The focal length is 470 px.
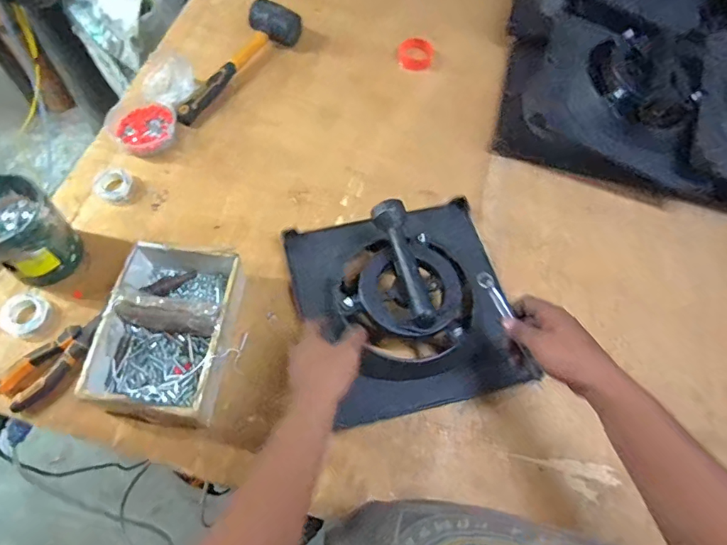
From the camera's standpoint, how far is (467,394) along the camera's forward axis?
618 mm

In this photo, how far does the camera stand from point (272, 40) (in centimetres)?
90.5

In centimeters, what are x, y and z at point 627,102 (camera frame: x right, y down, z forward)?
(41.2, -26.7, 76.2)

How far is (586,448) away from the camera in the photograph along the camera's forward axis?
0.638 m

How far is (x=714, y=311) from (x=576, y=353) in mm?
450

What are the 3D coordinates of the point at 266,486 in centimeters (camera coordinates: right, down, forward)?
(-8.5, 18.7, 40.2)

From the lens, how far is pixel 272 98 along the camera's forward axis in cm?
86.0

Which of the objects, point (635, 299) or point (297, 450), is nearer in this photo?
point (297, 450)

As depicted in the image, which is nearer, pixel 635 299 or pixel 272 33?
pixel 635 299

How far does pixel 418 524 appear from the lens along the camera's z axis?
0.378 metres

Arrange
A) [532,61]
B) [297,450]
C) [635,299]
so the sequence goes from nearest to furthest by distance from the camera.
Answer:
[297,450] → [635,299] → [532,61]

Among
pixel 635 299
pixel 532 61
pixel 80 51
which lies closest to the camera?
pixel 635 299

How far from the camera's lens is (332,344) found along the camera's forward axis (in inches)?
20.87

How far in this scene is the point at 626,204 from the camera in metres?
0.836

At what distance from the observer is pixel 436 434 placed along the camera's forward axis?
24.04 inches

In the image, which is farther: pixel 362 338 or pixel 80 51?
pixel 80 51

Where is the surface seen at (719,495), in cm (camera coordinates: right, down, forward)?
(31.0, 19.6, 43.1)

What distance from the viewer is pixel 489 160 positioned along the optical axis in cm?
83.8

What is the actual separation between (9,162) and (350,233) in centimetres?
161.9

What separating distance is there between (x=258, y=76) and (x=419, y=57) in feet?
1.055

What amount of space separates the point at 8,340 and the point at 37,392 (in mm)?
92

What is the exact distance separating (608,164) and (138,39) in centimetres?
101.6

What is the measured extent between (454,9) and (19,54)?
140.7 centimetres
